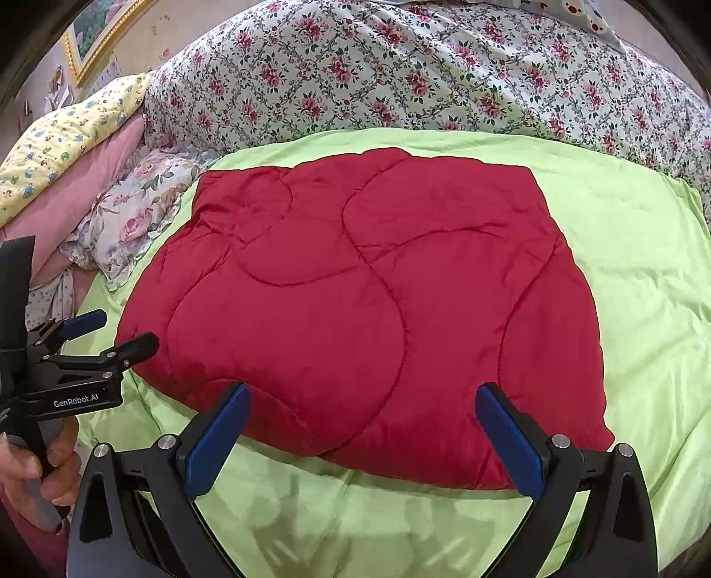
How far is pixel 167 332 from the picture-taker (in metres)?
0.201

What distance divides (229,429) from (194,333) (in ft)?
0.453

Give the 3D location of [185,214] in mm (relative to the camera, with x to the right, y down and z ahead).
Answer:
(-382, -194, 483)

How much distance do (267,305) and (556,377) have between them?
19.7cm

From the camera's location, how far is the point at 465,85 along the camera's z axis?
0.353 metres

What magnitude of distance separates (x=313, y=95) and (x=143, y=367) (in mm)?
544

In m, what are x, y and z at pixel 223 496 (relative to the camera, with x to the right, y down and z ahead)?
(-0.133, 0.187, 0.191)

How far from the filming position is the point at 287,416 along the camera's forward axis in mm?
157

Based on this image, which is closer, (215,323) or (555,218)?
(215,323)

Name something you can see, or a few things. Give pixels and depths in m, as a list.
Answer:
- rose-print quilt (422, 75): 0.353 m

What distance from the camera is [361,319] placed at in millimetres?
169

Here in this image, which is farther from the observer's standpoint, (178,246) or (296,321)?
(178,246)

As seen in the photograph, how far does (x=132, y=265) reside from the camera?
43.9 centimetres

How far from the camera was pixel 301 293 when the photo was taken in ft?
0.610

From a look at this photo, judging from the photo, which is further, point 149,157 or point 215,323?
point 149,157

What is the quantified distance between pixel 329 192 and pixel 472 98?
1.266ft

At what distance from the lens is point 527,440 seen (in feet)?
0.214

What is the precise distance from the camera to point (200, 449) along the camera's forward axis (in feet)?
0.208
